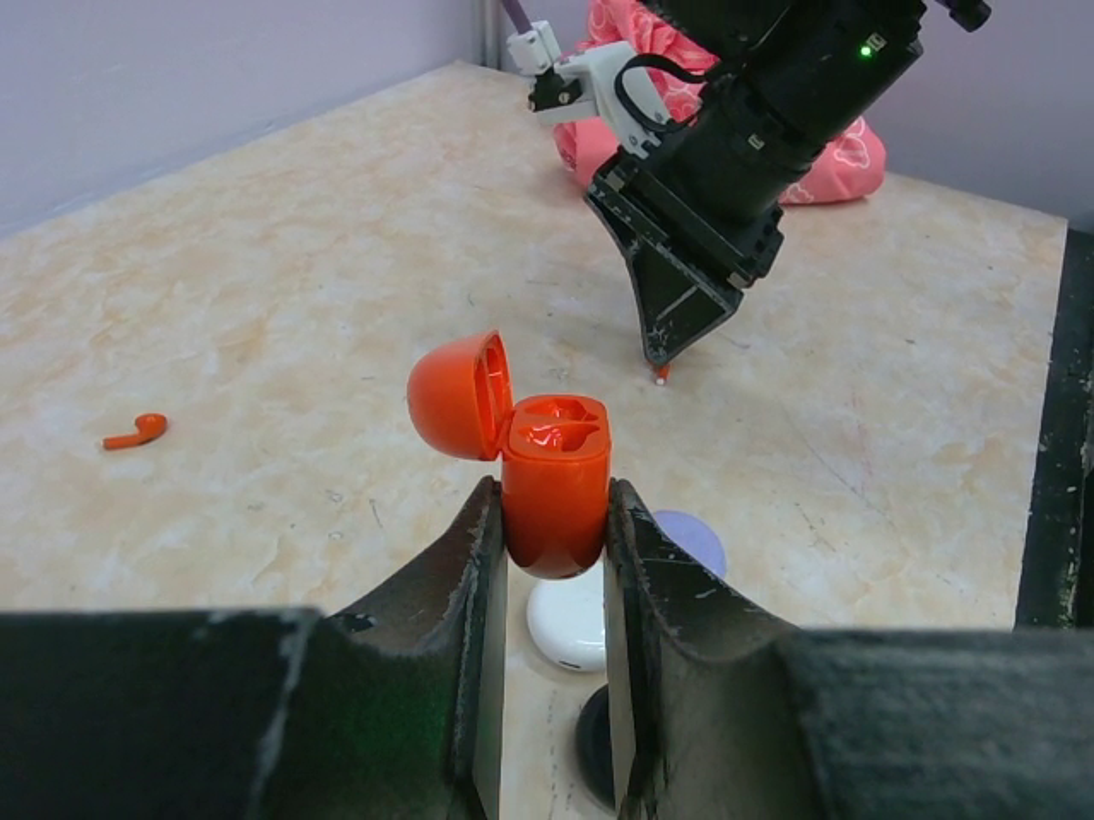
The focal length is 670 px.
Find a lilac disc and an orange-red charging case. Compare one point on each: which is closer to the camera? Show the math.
Lilac disc: at (696, 538), depth ≈ 30.7 cm
Orange-red charging case: at (552, 439), depth ≈ 12.3 cm
Compare the depths: 12.3 < 30.7
Closer to the camera: orange-red charging case
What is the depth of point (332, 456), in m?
0.362
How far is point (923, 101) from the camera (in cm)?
65.3
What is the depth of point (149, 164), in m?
0.587
